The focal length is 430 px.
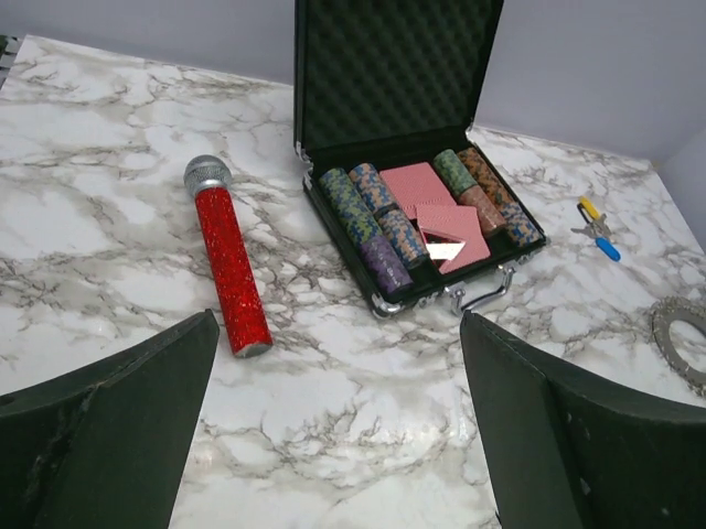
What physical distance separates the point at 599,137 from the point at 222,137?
27.94 inches

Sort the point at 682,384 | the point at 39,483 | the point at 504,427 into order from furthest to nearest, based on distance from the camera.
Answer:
the point at 682,384
the point at 504,427
the point at 39,483

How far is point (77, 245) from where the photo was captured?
43.1 cm

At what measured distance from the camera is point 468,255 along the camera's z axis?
56.0cm

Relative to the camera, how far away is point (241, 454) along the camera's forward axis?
0.384 meters

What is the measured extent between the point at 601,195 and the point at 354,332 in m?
0.573

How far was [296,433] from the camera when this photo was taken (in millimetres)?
407

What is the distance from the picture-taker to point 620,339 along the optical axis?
1.986 feet

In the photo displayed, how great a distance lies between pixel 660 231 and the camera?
77.7cm

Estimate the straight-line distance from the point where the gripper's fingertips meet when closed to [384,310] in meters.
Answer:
0.325

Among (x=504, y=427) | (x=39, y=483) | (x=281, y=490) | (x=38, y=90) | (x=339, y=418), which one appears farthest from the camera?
(x=38, y=90)

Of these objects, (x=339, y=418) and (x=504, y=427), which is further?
(x=339, y=418)

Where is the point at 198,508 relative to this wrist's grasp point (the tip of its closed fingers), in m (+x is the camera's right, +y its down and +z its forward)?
(-0.124, 0.179, 0.204)

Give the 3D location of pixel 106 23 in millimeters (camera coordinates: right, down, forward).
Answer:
(-322, -317, 550)

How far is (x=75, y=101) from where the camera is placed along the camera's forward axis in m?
0.517

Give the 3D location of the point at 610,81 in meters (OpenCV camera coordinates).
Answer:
(0.429, -0.318, 0.719)

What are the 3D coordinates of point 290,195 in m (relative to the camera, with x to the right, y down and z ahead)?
(-0.083, -0.094, 0.549)

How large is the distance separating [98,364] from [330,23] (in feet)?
1.529

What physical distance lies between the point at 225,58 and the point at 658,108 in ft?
2.491

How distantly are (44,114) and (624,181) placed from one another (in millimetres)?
941

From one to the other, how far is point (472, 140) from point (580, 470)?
728mm

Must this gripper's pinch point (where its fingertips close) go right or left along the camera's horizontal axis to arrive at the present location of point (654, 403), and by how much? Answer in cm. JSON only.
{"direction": "right", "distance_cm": 6.0}

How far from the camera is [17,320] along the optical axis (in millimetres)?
381

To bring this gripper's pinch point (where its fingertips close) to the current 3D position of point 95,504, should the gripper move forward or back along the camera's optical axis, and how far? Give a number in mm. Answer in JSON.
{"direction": "back", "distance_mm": 68}

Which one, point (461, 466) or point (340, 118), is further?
point (340, 118)

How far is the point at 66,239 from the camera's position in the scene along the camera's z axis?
0.430m
